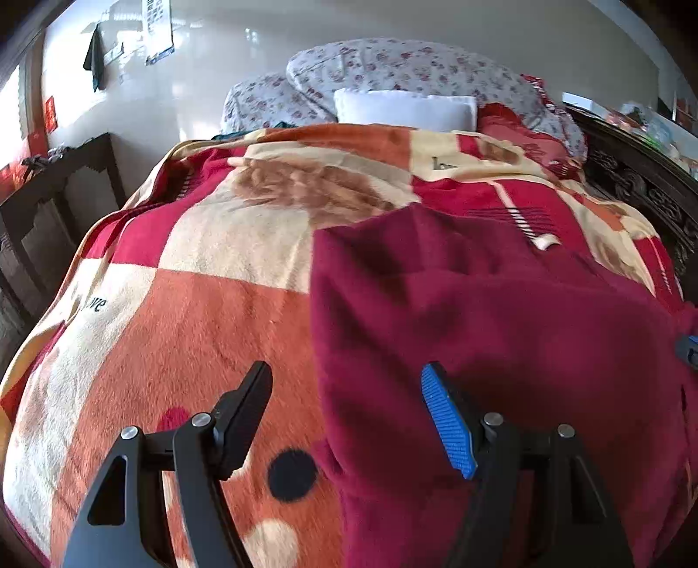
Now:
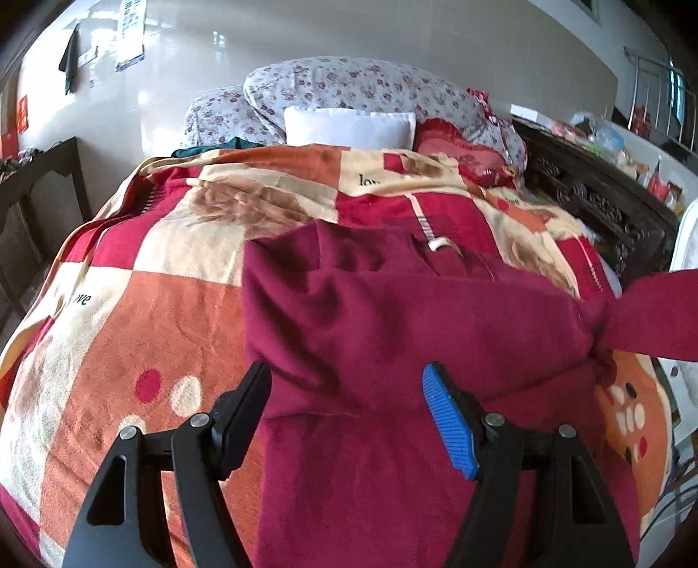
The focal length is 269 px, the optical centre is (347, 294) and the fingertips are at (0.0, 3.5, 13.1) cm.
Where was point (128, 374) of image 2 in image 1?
[147, 410]
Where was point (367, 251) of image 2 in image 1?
[480, 248]
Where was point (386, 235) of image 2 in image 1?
[494, 229]
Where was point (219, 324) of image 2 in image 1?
[275, 347]
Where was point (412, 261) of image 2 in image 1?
[530, 263]
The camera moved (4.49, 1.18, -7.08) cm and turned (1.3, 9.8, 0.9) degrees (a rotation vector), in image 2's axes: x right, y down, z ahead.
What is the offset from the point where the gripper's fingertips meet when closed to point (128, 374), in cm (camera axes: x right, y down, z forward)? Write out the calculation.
Same point in image 1: (147, 410)
Lens distortion: too large to triangulate
Estimated depth: about 17.8 cm
Right of the camera: about -20.2 cm
Down from the camera: about 7.3 cm
From the fingertips = (right, down, depth) - fingertips = (-20.2, 7.3, 17.8) - (0.0, 3.5, 13.1) = (-20.2, 3.8, 4.7) cm
Between the fingers? no
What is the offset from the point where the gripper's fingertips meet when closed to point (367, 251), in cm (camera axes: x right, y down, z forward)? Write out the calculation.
Same point in image 1: (480, 248)
Lens distortion: too large to triangulate
Estimated depth: about 26.5 cm
Right of the camera = (x - centre x) * depth / focal length = (367 - 347) * 26.5 / 269 = 2.0 cm
Down from the camera = (y - centre y) * depth / focal length = (251 - 294) * 26.5 / 269 = -4.2 cm
From the fingertips = (right, down, depth) - fingertips = (2.0, -4.2, 26.5) - (0.0, 3.5, 13.1) = (2.0, -7.7, 13.4) cm
Between the fingers? no
